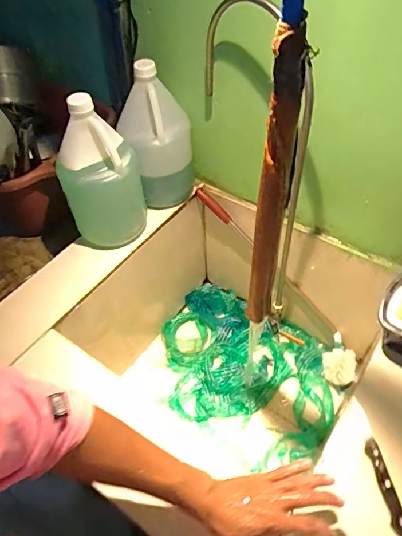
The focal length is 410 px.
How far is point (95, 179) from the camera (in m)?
0.733
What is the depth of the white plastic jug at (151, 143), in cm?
85.8
